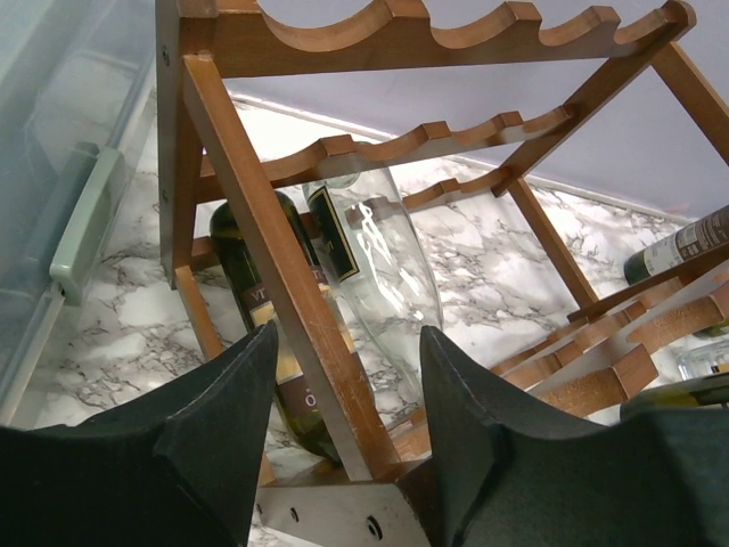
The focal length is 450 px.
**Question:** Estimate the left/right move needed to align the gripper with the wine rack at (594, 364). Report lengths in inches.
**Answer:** right: 4.3

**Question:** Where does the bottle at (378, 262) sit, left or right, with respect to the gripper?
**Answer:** right

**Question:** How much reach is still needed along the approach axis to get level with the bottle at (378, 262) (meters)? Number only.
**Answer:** 0.177

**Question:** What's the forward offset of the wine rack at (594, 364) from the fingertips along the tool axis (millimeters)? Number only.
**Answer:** 17

